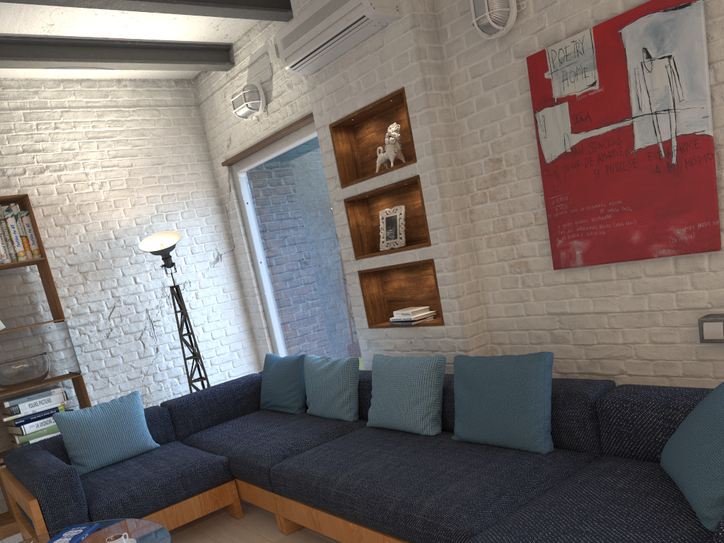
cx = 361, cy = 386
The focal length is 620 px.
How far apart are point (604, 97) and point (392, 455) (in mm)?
1771

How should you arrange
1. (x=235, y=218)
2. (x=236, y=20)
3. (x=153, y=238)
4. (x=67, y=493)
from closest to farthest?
(x=67, y=493), (x=236, y=20), (x=153, y=238), (x=235, y=218)

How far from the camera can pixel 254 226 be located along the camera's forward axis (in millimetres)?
5224

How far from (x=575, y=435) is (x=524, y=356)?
39 cm

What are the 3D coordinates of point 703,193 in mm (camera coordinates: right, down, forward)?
(1297, -734, 2343)

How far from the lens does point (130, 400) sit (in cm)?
389

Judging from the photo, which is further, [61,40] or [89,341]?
[89,341]

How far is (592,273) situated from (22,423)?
3.71 m

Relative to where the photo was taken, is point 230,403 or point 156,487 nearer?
point 156,487

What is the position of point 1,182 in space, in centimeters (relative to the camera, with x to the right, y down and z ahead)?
(-256, -145, 437)

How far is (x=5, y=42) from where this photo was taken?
12.3 feet

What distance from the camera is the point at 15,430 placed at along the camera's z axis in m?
4.25

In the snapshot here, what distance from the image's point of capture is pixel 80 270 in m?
4.71

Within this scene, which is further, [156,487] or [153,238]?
[153,238]

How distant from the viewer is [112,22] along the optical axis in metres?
3.83

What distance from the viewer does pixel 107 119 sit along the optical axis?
4.77 meters

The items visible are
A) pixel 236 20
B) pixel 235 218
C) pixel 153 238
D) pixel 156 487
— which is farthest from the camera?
pixel 235 218

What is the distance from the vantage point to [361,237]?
3871 millimetres

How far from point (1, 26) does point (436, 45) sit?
2.55 m

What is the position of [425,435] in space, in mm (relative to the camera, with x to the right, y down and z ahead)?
(318, 245, 3101)

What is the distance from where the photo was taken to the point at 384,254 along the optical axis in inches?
144

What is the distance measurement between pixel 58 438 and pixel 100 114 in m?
2.59

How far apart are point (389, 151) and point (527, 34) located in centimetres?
93
